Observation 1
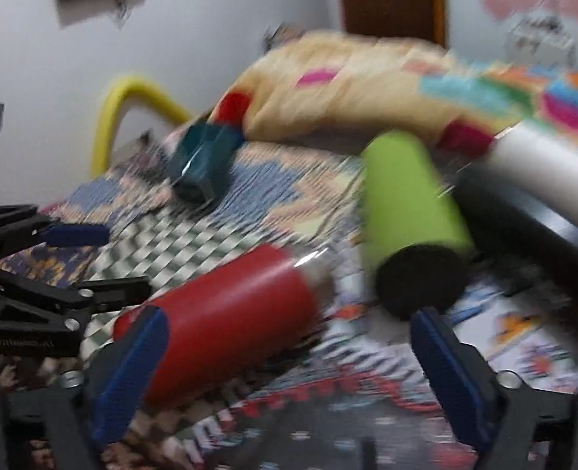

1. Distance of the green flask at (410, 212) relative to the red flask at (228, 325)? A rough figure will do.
Straight-line distance, the red flask at (228, 325) to the green flask at (410, 212): 12 centimetres.
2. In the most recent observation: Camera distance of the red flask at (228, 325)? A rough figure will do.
The red flask at (228, 325) appears at a camera distance of 16 centimetres.
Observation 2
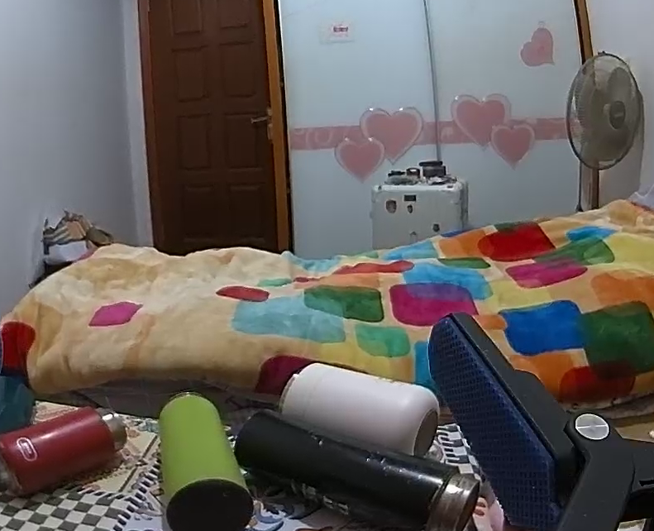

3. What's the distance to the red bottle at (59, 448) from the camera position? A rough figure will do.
The camera is separated from the red bottle at (59, 448) by 40 centimetres.
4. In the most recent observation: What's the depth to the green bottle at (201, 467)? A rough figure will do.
Measured from the camera, the green bottle at (201, 467) is 36 centimetres away.
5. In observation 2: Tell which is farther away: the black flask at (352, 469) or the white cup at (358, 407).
When the black flask at (352, 469) and the white cup at (358, 407) are compared by camera distance, the farther is the white cup.
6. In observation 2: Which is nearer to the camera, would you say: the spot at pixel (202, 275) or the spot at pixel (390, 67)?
In the depth comparison of the spot at pixel (202, 275) and the spot at pixel (390, 67), the closer one is the spot at pixel (202, 275).
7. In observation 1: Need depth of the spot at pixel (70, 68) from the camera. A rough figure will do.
The spot at pixel (70, 68) sits 91 centimetres from the camera.
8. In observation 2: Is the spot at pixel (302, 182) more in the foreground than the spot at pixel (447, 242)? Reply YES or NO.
NO.
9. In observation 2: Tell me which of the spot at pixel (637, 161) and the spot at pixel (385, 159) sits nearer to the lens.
The nearer to the camera, of the spot at pixel (637, 161) and the spot at pixel (385, 159), is the spot at pixel (637, 161).
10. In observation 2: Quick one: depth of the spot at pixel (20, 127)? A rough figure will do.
From the look of it, the spot at pixel (20, 127) is 178 centimetres from the camera.
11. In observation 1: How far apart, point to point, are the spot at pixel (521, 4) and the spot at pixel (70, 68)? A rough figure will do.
The 3D distance between the spot at pixel (521, 4) and the spot at pixel (70, 68) comes to 228 centimetres.
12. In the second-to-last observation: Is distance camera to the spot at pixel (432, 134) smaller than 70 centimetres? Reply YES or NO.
YES.
